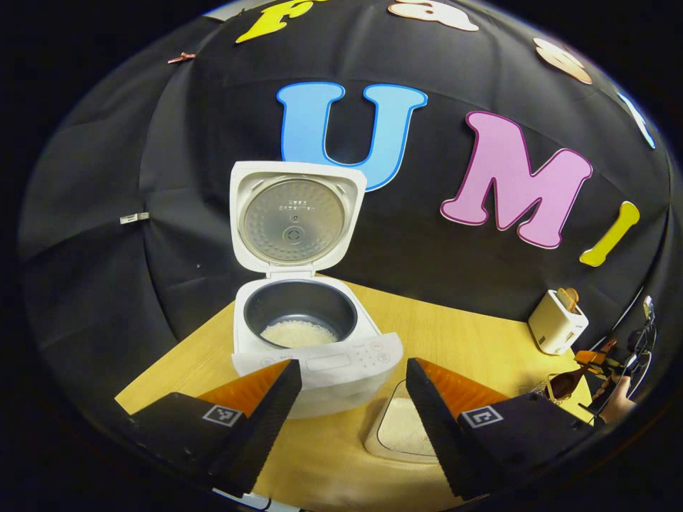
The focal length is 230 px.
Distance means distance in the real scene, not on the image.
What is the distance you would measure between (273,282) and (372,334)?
22.7 cm

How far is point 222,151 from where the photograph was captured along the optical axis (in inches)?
20.82

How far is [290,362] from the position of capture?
0.465 feet

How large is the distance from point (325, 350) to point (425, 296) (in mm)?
477

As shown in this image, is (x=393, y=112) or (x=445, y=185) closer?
(x=393, y=112)

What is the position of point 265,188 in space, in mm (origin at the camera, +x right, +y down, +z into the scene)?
(-128, -128, 354)

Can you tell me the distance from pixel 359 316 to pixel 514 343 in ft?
1.724

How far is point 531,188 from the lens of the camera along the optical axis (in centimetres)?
35.7

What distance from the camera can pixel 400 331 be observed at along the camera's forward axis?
546 mm

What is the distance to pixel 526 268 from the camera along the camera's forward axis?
1.561 ft

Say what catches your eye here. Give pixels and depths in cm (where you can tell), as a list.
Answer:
- white rice cooker [316, 355]: 25.2 cm
- dark pot [299, 328]: 47.8 cm
- wooden table [469, 342]: 51.6 cm
- spoon [565, 384]

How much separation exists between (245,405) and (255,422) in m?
0.014

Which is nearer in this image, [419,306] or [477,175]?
[477,175]

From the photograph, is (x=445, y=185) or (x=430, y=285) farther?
(x=430, y=285)

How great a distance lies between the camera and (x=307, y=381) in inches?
8.53

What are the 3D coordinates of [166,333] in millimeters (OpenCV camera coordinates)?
(-664, 318, 622)

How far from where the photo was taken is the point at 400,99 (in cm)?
35.2

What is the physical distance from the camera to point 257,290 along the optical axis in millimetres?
414
